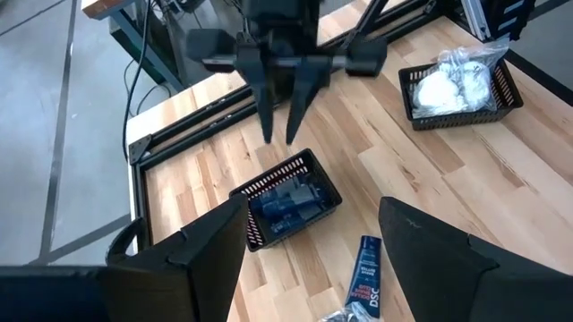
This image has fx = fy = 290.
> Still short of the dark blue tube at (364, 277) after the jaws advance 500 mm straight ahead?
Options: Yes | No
No
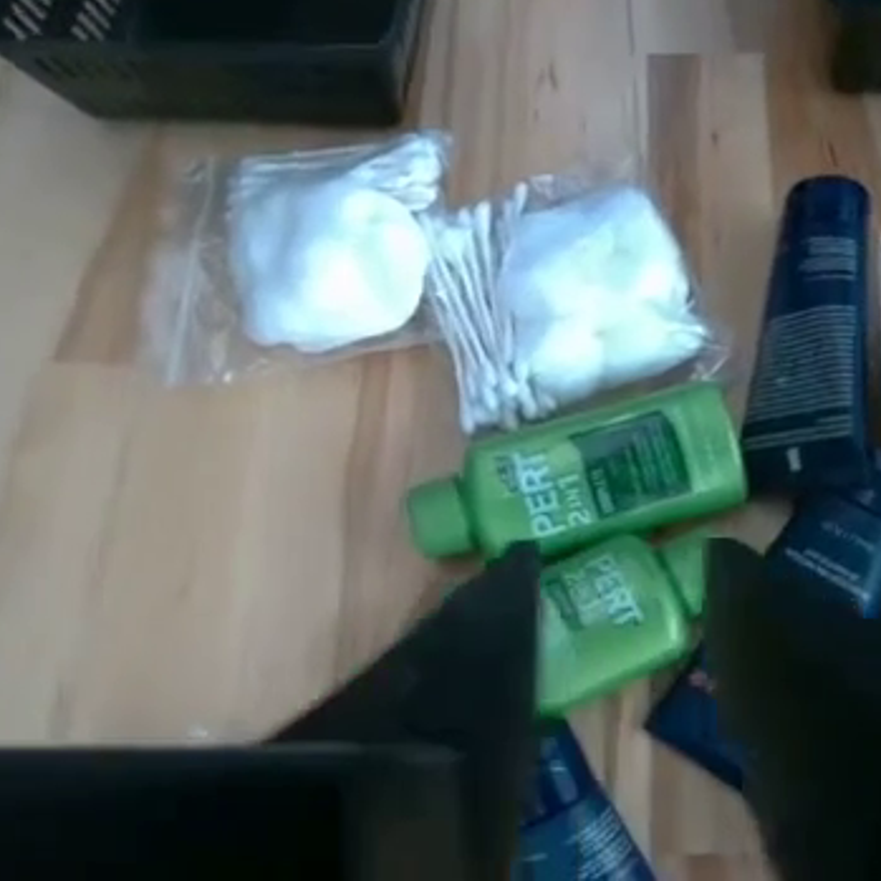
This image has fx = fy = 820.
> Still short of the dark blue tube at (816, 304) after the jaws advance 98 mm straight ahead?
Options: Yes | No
Yes
